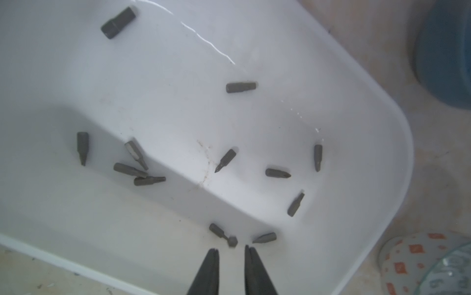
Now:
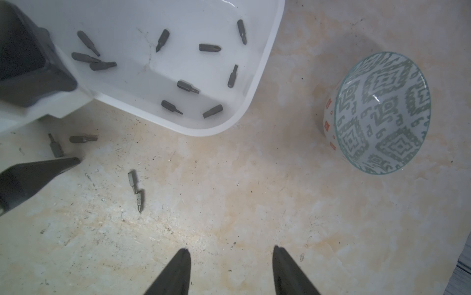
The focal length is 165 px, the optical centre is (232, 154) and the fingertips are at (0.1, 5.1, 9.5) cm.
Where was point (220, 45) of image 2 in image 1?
[289, 169]
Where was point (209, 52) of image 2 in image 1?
[276, 178]
